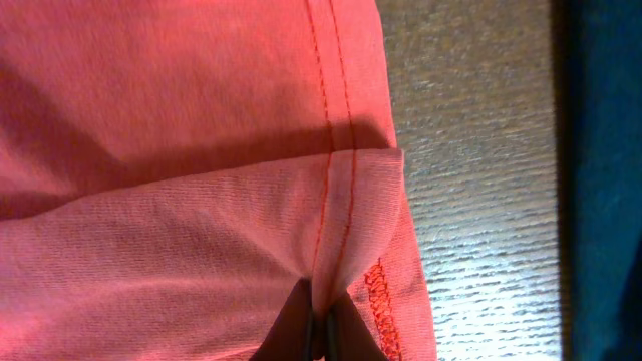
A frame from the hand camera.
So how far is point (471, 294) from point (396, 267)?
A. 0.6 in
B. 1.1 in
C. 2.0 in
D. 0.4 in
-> B
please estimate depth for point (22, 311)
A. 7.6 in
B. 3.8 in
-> B
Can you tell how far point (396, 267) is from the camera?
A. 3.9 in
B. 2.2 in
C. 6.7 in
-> A
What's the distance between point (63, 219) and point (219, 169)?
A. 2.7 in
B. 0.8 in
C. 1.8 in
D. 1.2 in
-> C
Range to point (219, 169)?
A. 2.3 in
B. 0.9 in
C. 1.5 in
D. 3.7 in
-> D
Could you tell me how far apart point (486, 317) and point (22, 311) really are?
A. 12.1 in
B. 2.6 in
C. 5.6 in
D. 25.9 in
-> C
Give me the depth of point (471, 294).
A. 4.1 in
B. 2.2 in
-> A
